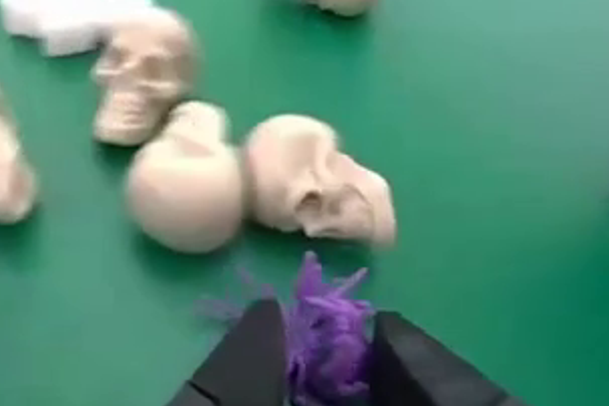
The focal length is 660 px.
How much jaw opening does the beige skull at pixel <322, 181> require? The beige skull at pixel <322, 181>: about 2.8 cm.
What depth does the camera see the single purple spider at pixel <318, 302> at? About 11.7 cm from the camera.
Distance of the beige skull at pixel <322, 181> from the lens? I'd say 12.3 cm.
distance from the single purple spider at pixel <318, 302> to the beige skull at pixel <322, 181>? About 2.3 cm.
